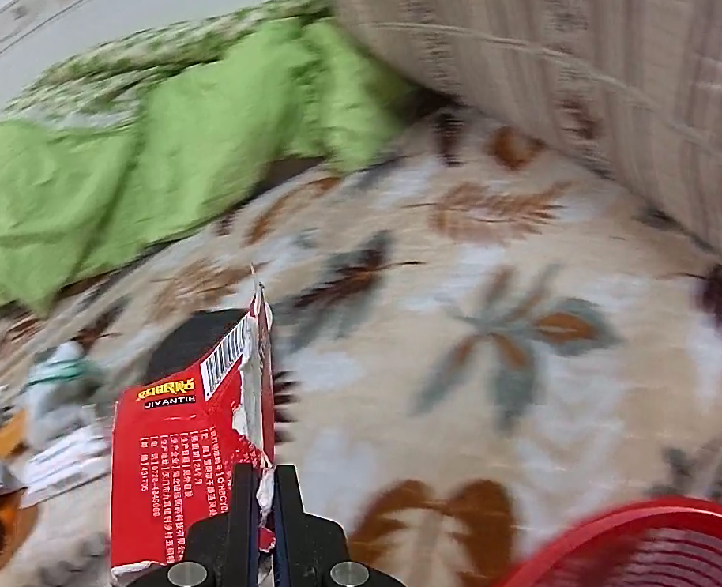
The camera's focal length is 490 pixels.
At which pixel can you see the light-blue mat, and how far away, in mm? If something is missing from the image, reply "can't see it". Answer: can't see it
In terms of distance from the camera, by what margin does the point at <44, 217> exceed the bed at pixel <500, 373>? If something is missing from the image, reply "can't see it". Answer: 322 mm.
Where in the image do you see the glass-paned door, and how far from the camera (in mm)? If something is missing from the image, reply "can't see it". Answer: can't see it
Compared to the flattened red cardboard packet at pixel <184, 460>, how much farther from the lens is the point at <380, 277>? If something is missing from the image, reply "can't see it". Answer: 329 mm.
